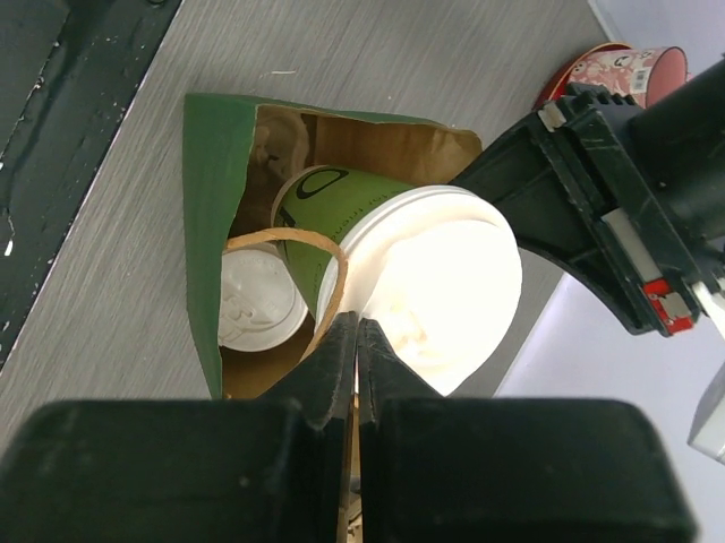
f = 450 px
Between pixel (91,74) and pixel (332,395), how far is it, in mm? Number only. 384
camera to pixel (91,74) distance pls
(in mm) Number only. 346
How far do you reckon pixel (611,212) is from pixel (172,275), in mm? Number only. 391
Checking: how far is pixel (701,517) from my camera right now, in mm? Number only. 576
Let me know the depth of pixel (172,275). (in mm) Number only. 435
